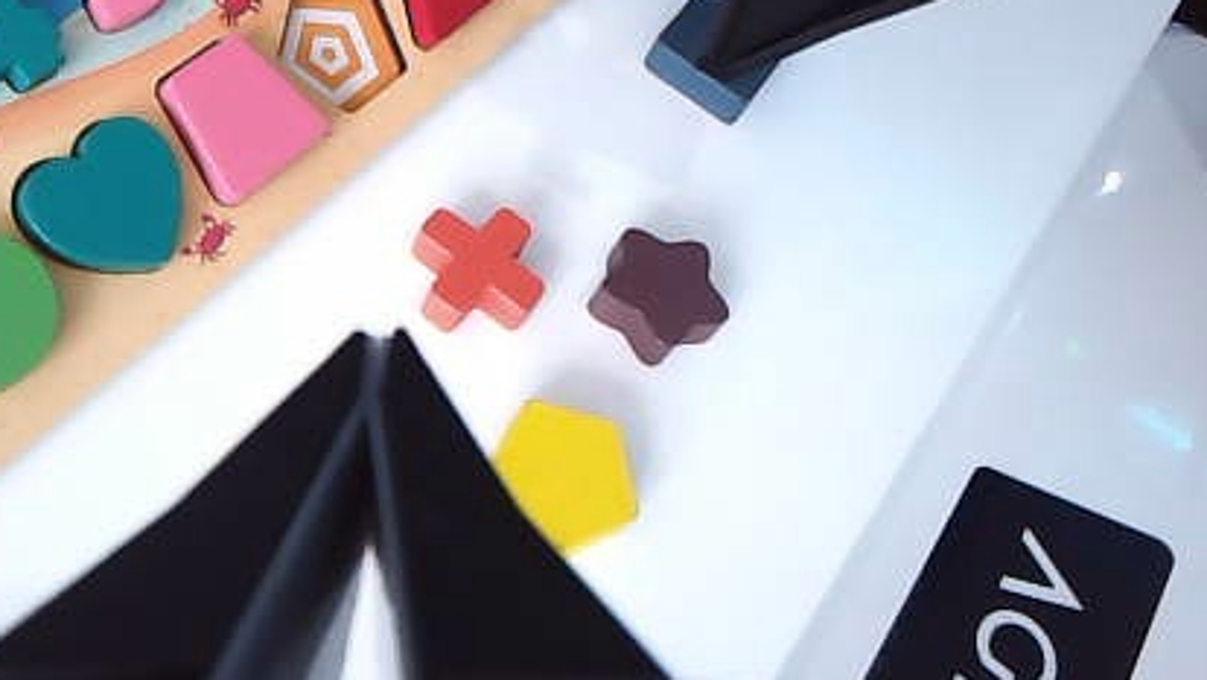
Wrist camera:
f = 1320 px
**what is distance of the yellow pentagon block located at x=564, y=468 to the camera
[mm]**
346

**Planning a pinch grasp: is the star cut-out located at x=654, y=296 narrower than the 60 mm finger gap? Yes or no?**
yes

